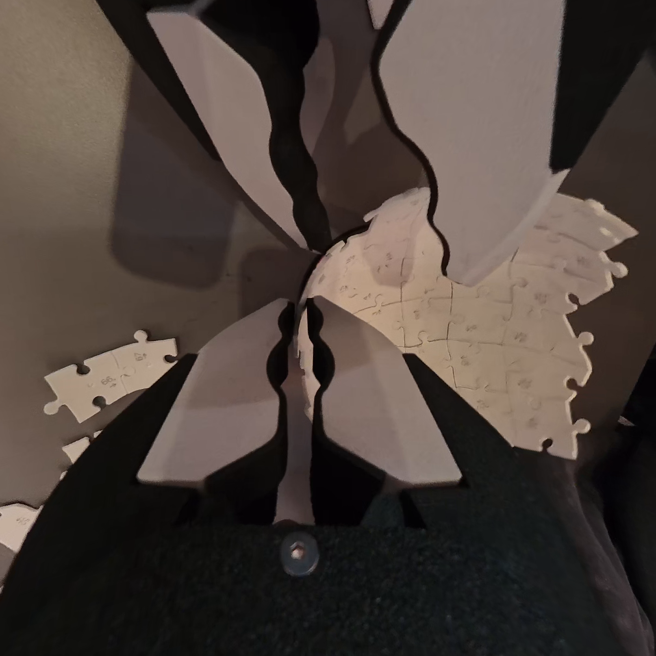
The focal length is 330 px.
Estimate depth: the spot at pixel (599, 517).
[A] 478 mm [B] 289 mm
B
Could you estimate how far the spot at pixel (22, 499) is from the camera?
[A] 36 mm [B] 76 mm [C] 159 mm
C
How far is the spot at pixel (48, 481) from where the picture was taken?
[A] 161 mm [B] 265 mm
A
How do the spot at pixel (521, 153) and the spot at pixel (130, 366) compare, which is closer to the camera?
[A] the spot at pixel (130, 366) [B] the spot at pixel (521, 153)
B
What depth does the camera see the spot at pixel (520, 177) at?
[A] 67 mm [B] 108 mm
A
